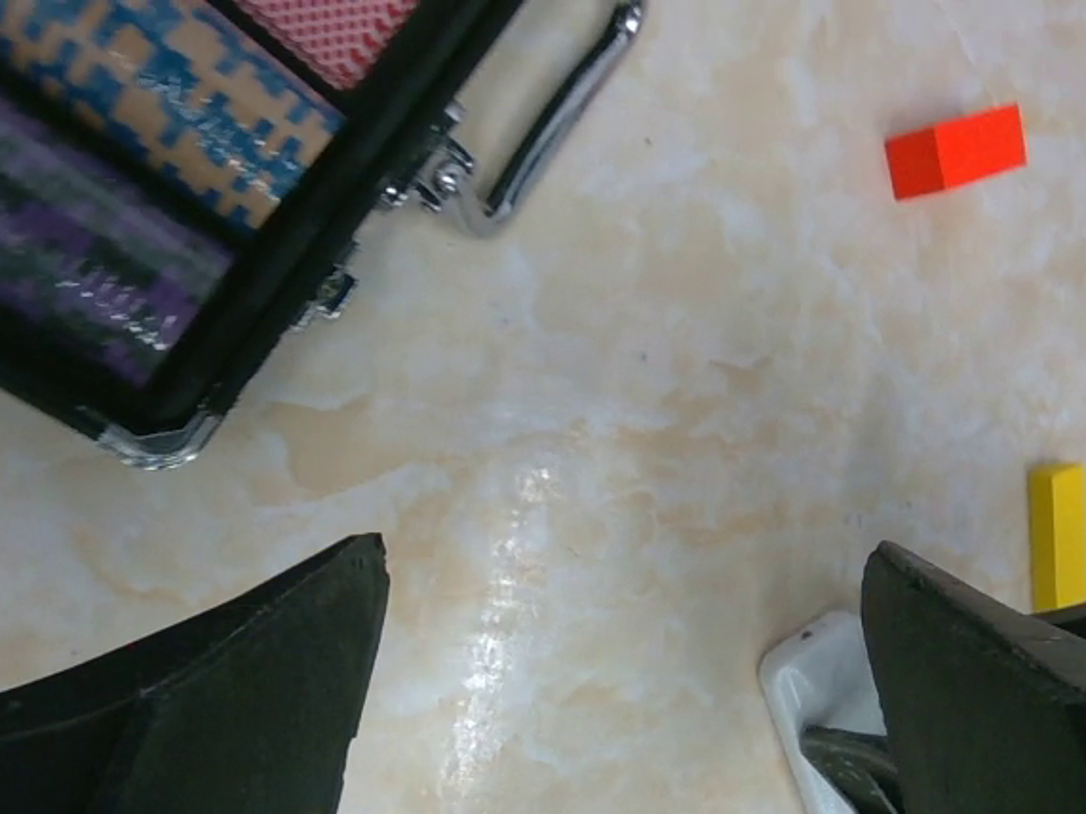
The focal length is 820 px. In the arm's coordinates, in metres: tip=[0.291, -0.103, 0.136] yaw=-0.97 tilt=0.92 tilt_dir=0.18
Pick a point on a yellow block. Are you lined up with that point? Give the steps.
Yellow block: pixel (1058, 499)
Going straight down, the gripper lands at: (429, 499)
Gap right in the image ≈ 0.293 m
Gap up in the image ≈ -0.013 m
Image right, in the arm's axes = (cos(yaw), sin(yaw)) = (cos(-0.97), sin(-0.97)) = (0.565, -0.825)
Image up, in the arm's axes = (-sin(yaw), cos(yaw)) = (0.825, 0.565)
Move = gap right × image right + gap up × image up = 0.293 × (0.565, -0.825) + (-0.013) × (0.825, 0.565) = (0.155, -0.249) m
New position = tip + move = (0.291, -0.103) + (0.155, -0.249) = (0.446, -0.352) m
Length of the move = √(0.155² + (-0.249)²) = 0.293 m
Lined up (within 0.02 m)? 0.293 ≥ 0.02, so no
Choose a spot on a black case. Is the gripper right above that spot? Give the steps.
Black case: pixel (392, 153)
Going straight down, the gripper lands at: (429, 499)
Gap right in the image ≈ -0.021 m
Gap up in the image ≈ 0.091 m
Image right, in the arm's axes = (cos(yaw), sin(yaw)) = (cos(-0.97), sin(-0.97)) = (0.565, -0.825)
Image up, in the arm's axes = (-sin(yaw), cos(yaw)) = (0.825, 0.565)
Move = gap right × image right + gap up × image up = -0.021 × (0.565, -0.825) + 0.091 × (0.825, 0.565) = (0.063, 0.069) m
New position = tip + move = (0.291, -0.103) + (0.063, 0.069) = (0.354, -0.034) m
Length of the move = √(0.063² + 0.069²) = 0.093 m
Lined up (within 0.02 m)? 0.093 ≥ 0.02, so no
